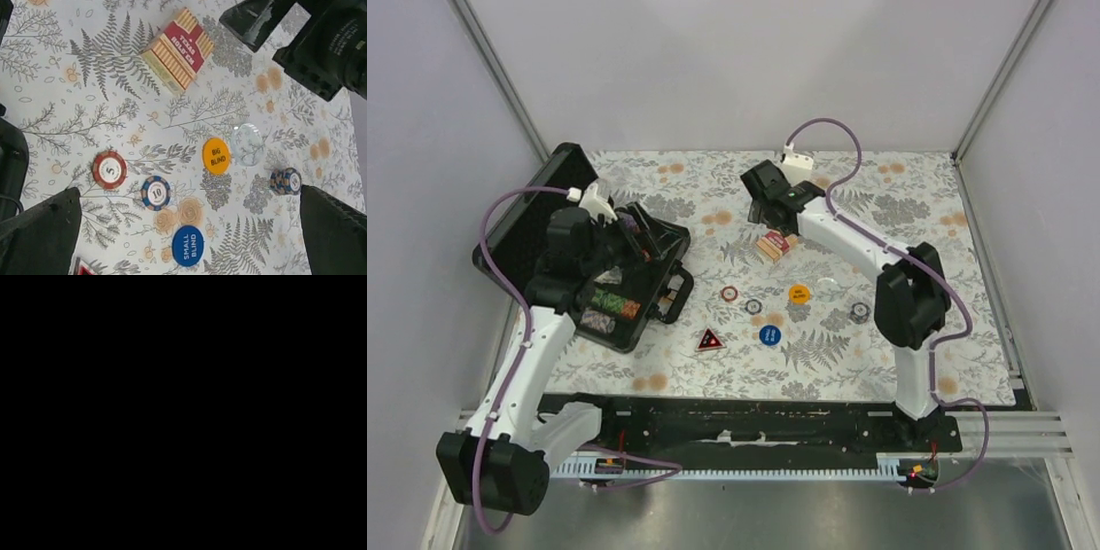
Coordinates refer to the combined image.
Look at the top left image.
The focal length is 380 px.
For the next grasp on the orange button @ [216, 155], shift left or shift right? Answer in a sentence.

Relative to the gripper, the orange button @ [216, 155] is on the right.

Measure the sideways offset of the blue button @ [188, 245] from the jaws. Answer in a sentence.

Relative to the jaws, the side-to-side position of the blue button @ [188, 245] is 4 millimeters to the left.

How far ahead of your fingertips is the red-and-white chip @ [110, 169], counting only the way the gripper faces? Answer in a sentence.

For the fingertips to be even with the red-and-white chip @ [110, 169], the arm must advance 156 millimeters.

